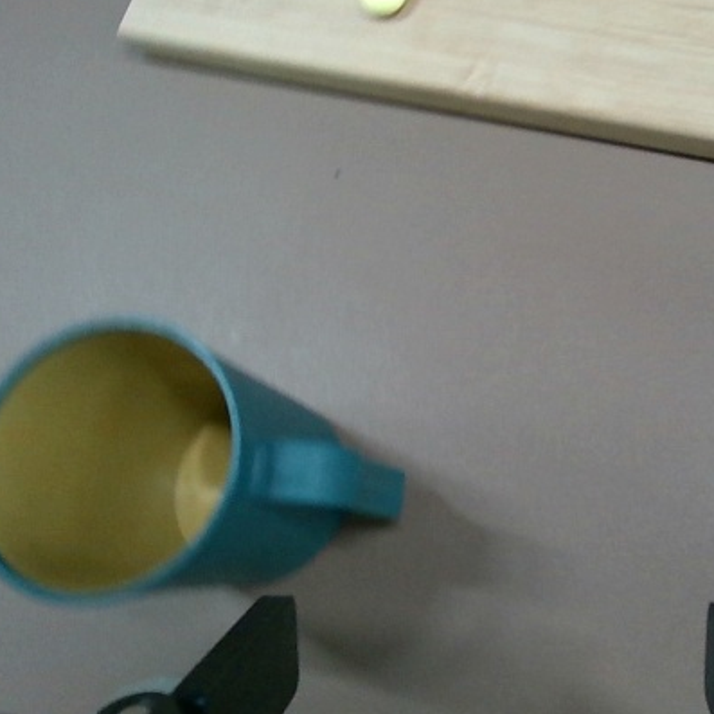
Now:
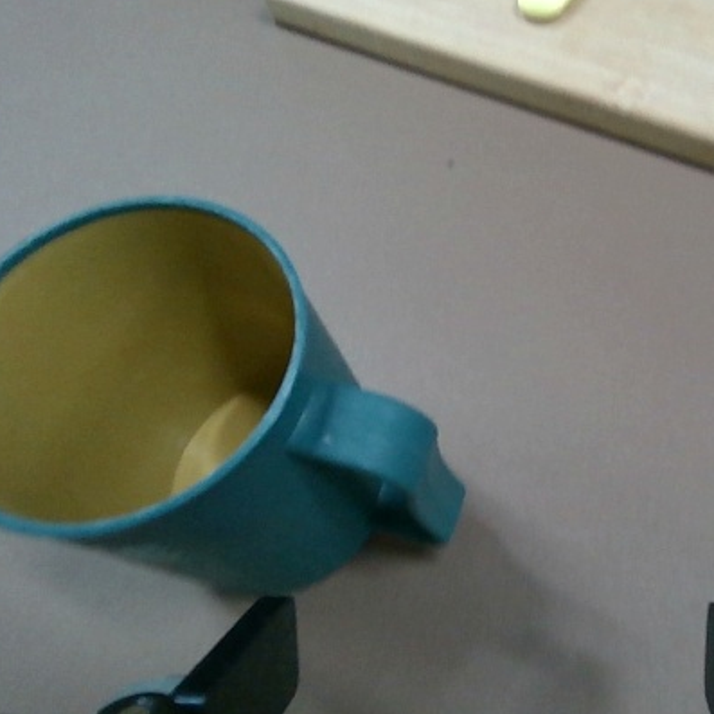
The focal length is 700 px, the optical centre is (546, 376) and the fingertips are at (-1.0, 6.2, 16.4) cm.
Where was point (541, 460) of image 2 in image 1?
[464, 428]
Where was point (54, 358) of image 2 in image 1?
[51, 456]
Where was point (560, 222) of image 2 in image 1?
[443, 211]
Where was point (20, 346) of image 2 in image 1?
[24, 458]
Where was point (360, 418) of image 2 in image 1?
[298, 464]
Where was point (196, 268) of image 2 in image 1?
[140, 357]
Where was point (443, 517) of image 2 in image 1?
[389, 504]
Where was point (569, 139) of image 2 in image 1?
[438, 128]
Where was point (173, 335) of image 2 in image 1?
[138, 404]
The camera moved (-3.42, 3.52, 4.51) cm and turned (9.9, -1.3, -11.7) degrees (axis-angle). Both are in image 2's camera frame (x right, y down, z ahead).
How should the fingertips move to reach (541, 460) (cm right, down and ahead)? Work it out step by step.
In image 1: (464, 428)
Lens distortion: small
Corrected for the turn = (464, 428) rotated by (-9.9, 1.3, 11.7) degrees = (456, 535)
Shift in x = 456 - 541 = -85 px
Pixels from centre = 456 - 546 = -90 px
Depth = (focal length * move right - pixels from centre * move ahead) / shift = (700 * (-3.42) - (-90) * 4.51) / (-85) = (-2394 - (-405.9)) / (-85) = -1988.1 / (-85) = 23.4 cm
Right of the camera = (x - centre x) * depth / focal length = (541 - 546) * 23.4 / 700 = -0.2 cm
Down from the camera = (y - centre y) * depth / focal length = (460 - 376) * 23.4 / 700 = 2.8 cm
Offset = (right, down, depth) - fingertips = (-0.2, 2.8, 23.4) - (-1.0, 6.2, 16.4) = (0.8, -3.4, 7.0) cm
Between the fingers? no
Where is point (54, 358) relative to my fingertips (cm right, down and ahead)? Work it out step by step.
In image 1: (51, 456)
Lens distortion: small
Corrected for the turn = (51, 456) rotated by (-9.9, 1.3, 11.7) degrees = (45, 476)
Shift in y = 476 - 358 = 118 px
Pixels from centre = 476 - 376 = 100 px
Depth = (focal length * move down - pixels from centre * move ahead) / shift = (700 * 3.52 - 100 * 4.51) / 118 = (2464 - 451) / 118 = 2013 / 118 = 17.1 cm
Right of the camera ~ -12.2 cm
Down from the camera ~ -0.4 cm
Offset = (right, down, depth) - fingertips = (-12.2, -0.4, 17.1) - (-1.0, 6.2, 16.4) = (-11.2, -6.6, 0.7) cm
Between the fingers? no
